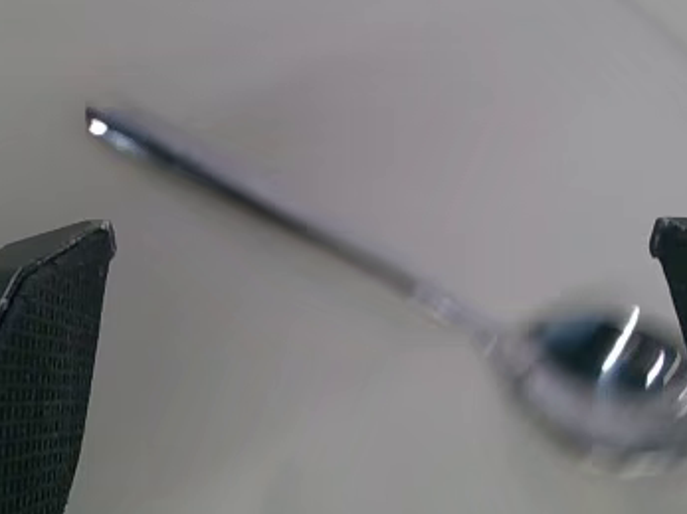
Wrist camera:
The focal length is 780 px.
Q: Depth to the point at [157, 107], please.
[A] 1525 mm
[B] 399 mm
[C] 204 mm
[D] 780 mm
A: C
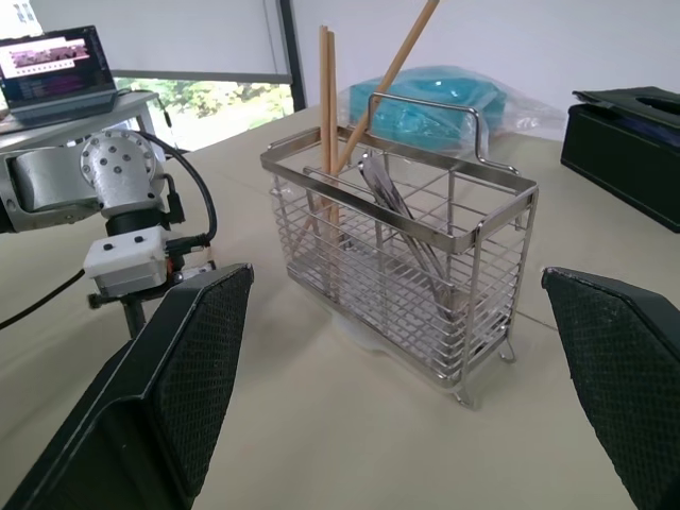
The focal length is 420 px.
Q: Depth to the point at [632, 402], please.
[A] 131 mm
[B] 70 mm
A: B
